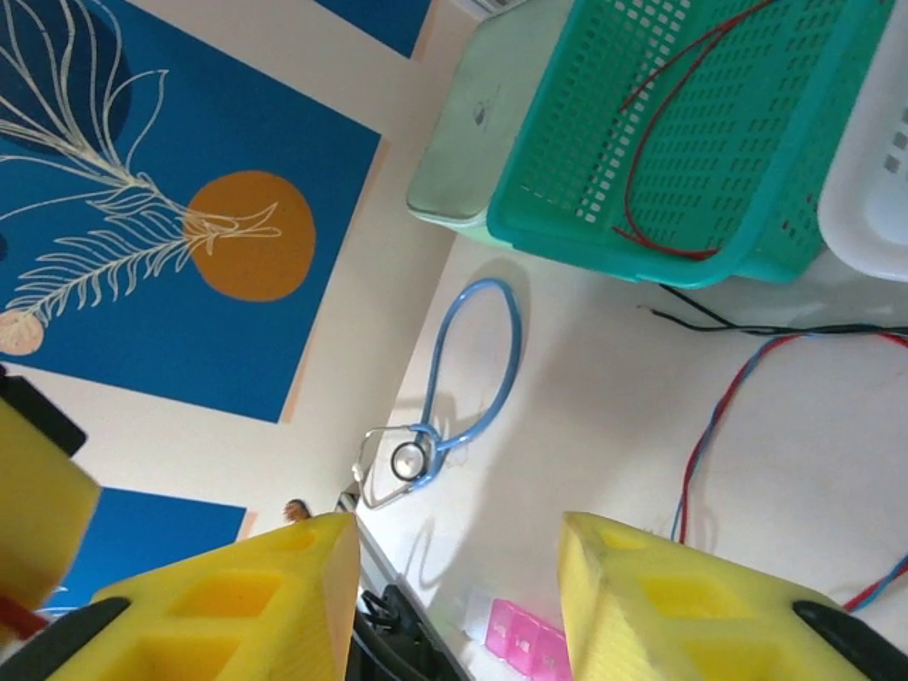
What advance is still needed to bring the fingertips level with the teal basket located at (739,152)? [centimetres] Something like 35.9 cm.
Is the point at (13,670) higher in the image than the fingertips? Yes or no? No.
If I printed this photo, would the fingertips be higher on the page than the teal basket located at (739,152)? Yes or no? No.
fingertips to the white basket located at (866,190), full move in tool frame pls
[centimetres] Move 17.2 cm right, 2.4 cm up and 17.0 cm forward.
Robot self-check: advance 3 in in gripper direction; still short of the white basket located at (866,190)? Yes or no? Yes.
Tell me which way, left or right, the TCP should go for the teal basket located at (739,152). For the teal basket located at (739,152), it's right.
